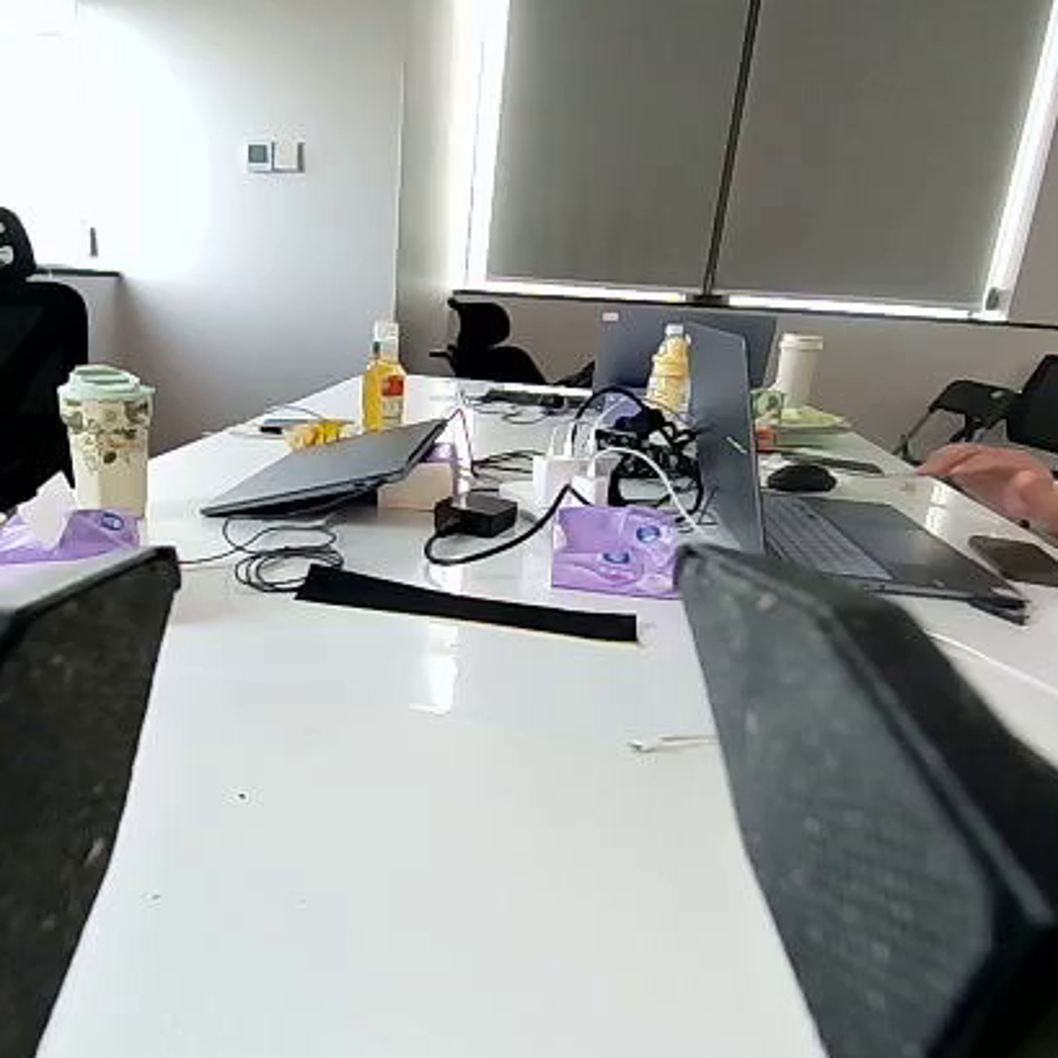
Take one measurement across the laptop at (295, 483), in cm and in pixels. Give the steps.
Actual size: about 25.0 cm
Endpoints: (206, 505), (427, 452)
Size in the image = sqrt((427 - 206)^2 + (505 - 452)^2) = 227 px
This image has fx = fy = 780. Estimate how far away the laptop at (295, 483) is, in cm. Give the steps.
Depth = focal length * actual size / size in the image = 780 * 25.0 / 227 = 85.9 cm
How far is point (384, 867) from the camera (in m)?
0.371
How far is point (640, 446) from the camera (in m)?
0.877
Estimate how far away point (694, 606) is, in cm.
9.8
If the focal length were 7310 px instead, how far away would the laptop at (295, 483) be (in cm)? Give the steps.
Depth = focal length * actual size / size in the image = 7310 * 25.0 / 227 = 805.1 cm
